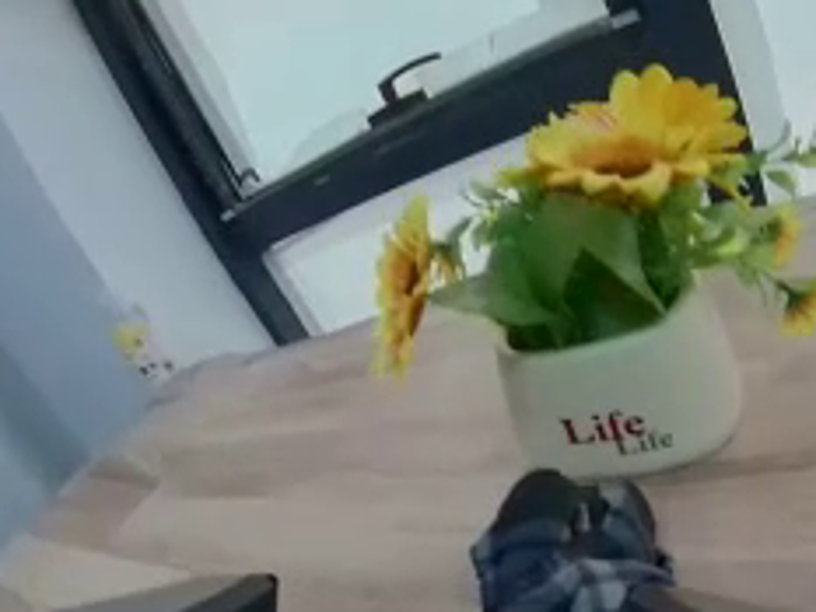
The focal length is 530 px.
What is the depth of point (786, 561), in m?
0.175
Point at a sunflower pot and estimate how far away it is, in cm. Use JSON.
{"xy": [628, 379], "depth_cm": 22.7}
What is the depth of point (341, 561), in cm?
29.7
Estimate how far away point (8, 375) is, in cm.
122.4
